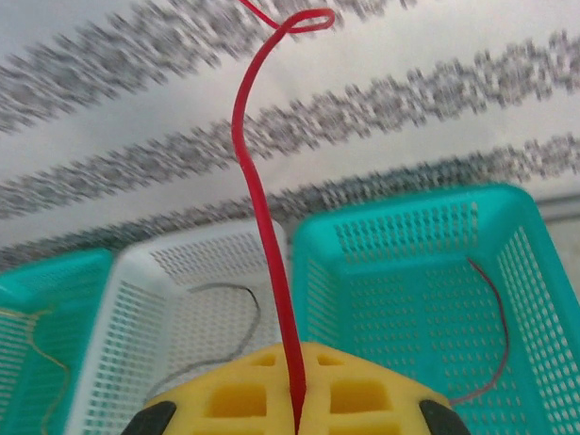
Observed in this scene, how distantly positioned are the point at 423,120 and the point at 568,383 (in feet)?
0.92

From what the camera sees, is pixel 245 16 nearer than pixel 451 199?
Yes

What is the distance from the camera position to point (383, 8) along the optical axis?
303mm

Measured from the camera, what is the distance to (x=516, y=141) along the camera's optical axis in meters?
0.42

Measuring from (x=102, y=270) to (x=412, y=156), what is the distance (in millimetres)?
492

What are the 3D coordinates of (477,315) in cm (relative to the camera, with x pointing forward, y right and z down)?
(43.2, 22.0, 11.6)

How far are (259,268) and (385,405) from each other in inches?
19.26

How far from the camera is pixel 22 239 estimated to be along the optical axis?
0.64m

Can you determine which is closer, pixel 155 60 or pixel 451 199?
pixel 155 60

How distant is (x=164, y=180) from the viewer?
49.7 cm

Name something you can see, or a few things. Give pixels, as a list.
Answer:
- dark red cable (502, 312)
- thin pale cable (64, 366)

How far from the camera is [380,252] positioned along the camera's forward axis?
48.7cm

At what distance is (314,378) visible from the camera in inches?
2.81

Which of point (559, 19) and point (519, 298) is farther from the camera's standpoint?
point (519, 298)

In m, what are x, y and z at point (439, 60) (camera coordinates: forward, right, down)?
(0.340, 0.137, -0.144)

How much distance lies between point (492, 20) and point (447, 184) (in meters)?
0.22

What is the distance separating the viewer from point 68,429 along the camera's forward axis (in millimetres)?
415

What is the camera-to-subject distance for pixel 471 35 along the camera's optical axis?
1.045 ft
